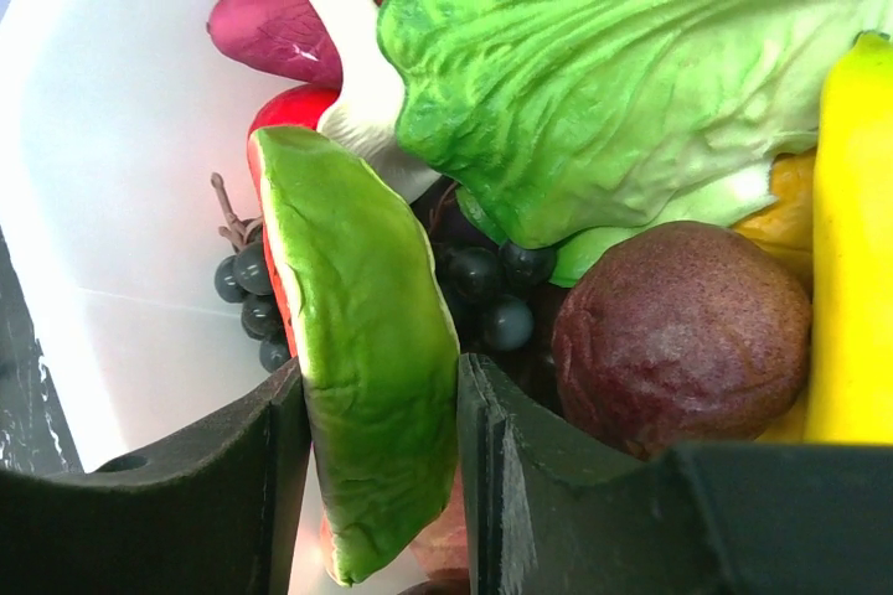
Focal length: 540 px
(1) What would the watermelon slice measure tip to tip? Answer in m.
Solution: approx. 0.109 metres
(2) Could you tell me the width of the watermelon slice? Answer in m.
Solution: approx. 0.042 metres
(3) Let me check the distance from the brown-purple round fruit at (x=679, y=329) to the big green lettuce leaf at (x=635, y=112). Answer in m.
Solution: approx. 0.054 metres
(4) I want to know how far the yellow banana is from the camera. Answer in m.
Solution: approx. 0.097 metres
